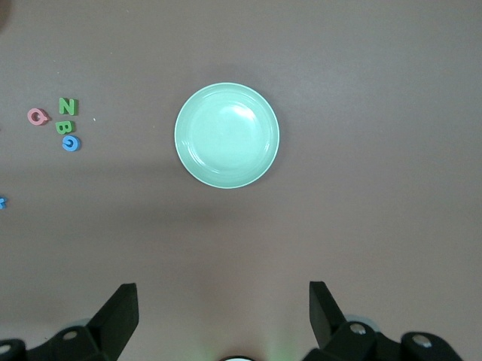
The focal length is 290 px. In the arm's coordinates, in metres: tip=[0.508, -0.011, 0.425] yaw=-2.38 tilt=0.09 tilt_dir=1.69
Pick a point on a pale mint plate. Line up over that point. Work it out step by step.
Pale mint plate: at (227, 131)
Going straight down, the gripper lands at: (247, 171)
Error right in the image ≈ -0.039 m
Error up in the image ≈ 0.079 m
Image right, in the arm's axes = (cos(yaw), sin(yaw)) = (cos(-2.38), sin(-2.38)) = (-0.724, -0.690)
Image up, in the arm's axes = (-sin(yaw), cos(yaw)) = (0.690, -0.724)
Move = error right × image right + error up × image up = -0.039 × (-0.724, -0.690) + 0.079 × (0.690, -0.724) = (0.083, -0.030) m
Target = tip + move = (0.508, -0.011) + (0.083, -0.030) = (0.591, -0.041) m
Length of the move = √(0.083² + (-0.030)²) = 0.088 m
Lined up already (within 0.02 m)? 0.088 ≥ 0.02, so no
